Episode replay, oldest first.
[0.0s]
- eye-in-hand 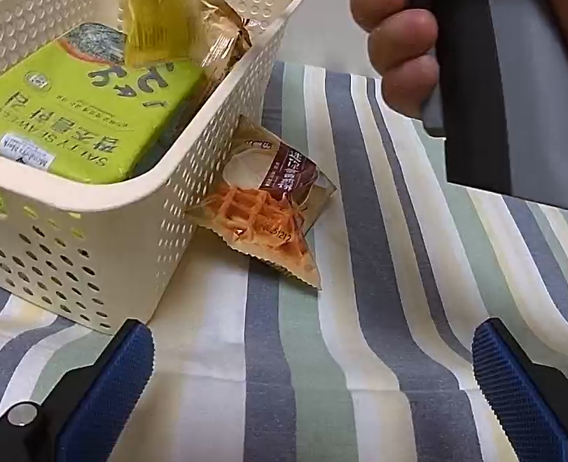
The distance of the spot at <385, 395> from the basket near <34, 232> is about 6.0in.
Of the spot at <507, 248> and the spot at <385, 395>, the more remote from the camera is the spot at <507, 248>.
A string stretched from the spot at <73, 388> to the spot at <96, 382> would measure 0.2in.
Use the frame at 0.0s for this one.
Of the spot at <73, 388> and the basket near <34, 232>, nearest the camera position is the spot at <73, 388>.
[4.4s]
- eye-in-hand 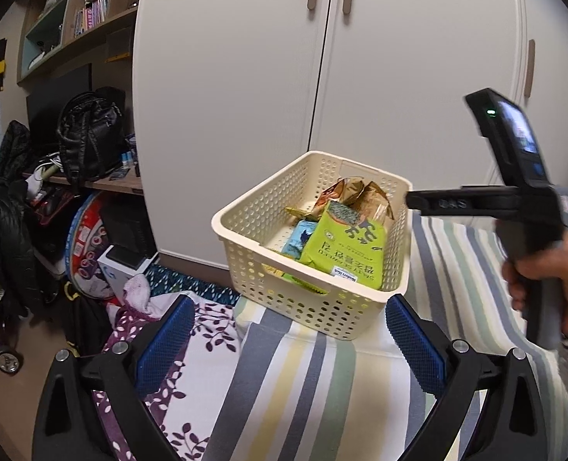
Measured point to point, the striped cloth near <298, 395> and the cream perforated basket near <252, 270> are 5.1in apart.
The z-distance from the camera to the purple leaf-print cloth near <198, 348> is 23.1in.
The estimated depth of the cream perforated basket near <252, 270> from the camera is 9.5in.
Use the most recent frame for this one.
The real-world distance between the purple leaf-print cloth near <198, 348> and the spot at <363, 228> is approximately 22.4in.
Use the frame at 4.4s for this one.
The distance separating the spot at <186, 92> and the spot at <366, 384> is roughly 22.9in.
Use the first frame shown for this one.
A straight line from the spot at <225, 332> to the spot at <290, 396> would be 2.6in long.
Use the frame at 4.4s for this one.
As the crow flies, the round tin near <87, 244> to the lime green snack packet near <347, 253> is 37.2in.
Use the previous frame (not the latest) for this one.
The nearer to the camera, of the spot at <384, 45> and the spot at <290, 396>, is the spot at <384, 45>.
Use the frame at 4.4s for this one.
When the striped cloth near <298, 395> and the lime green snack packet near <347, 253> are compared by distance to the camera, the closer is the striped cloth.
